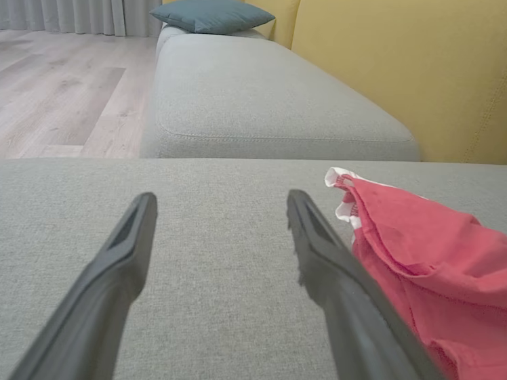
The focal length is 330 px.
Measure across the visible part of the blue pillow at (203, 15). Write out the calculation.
Real span ≈ 62.8 cm
Endpoints: (153, 15), (273, 15)
Span in pixels = 273 − 153 = 120 px
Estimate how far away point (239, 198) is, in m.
0.344
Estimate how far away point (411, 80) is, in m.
0.753
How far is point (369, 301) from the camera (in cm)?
6.6
